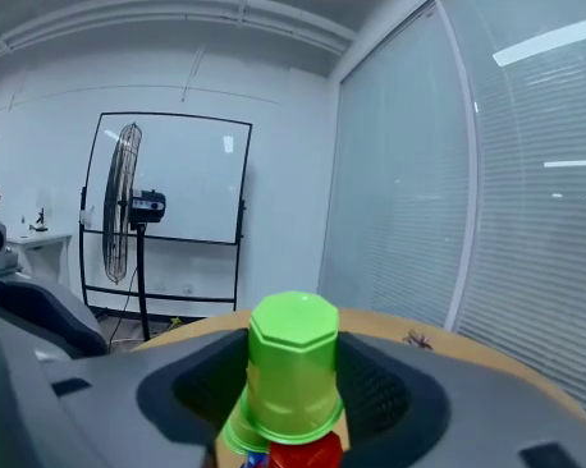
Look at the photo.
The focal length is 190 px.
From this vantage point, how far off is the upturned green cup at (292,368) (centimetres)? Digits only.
8.2
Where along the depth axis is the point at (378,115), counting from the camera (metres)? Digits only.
1.030
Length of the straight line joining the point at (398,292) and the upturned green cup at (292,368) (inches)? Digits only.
35.7
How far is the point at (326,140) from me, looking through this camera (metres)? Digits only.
1.621
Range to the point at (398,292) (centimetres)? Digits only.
81.5
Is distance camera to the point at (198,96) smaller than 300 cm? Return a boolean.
true
